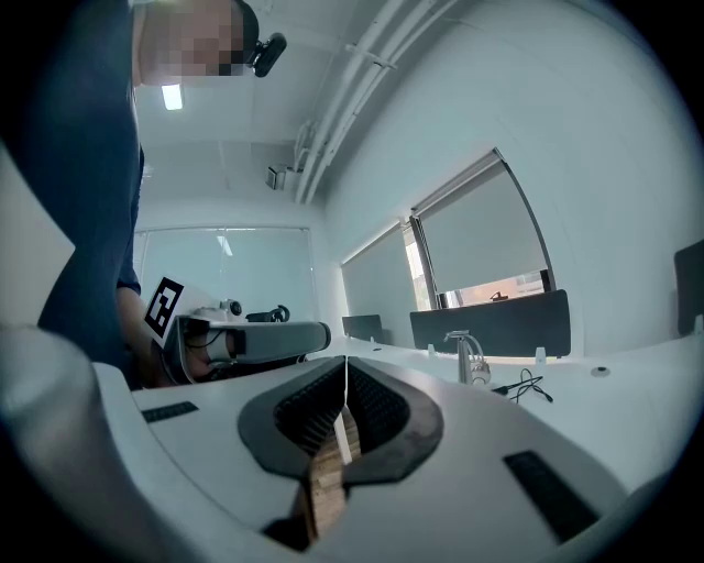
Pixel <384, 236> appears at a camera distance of 152 cm.
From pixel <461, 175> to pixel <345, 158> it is 154 cm.
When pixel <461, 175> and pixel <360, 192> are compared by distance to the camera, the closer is pixel <461, 175>.
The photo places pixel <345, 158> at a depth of 186 cm.
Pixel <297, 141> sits 172 cm from the camera.
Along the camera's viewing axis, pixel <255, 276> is 193 cm out.
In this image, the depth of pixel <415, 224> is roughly 124 cm.
